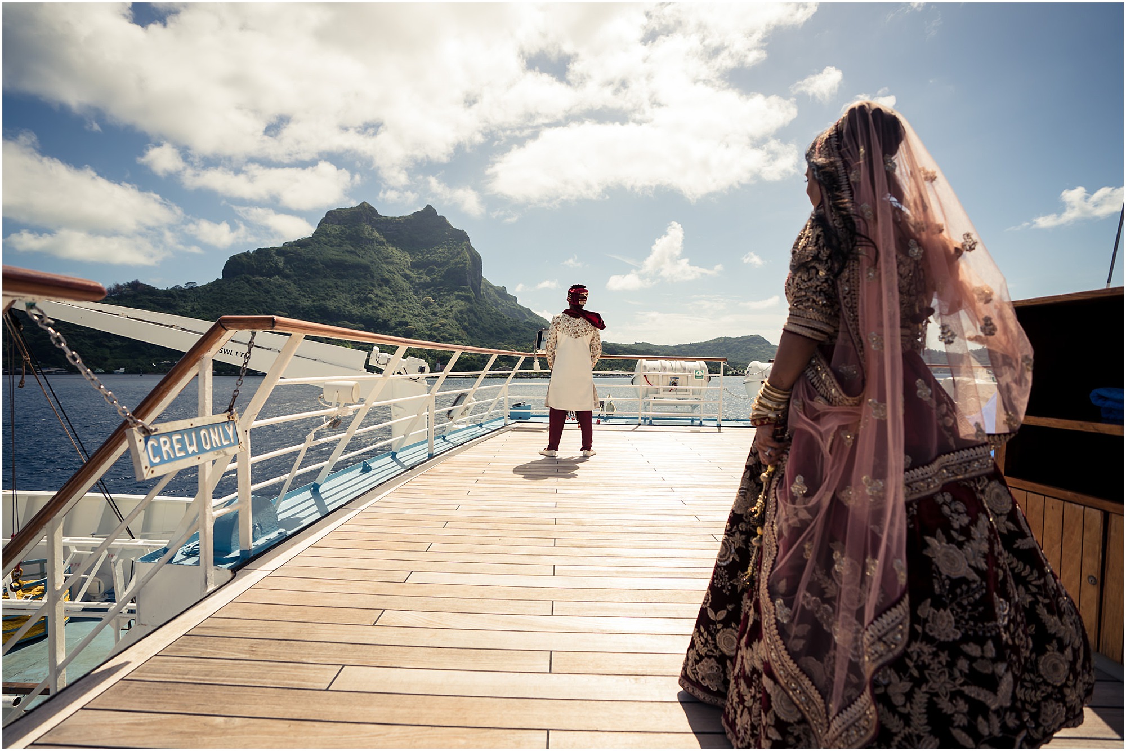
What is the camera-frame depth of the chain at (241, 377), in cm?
169.9
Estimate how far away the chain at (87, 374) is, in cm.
127.4
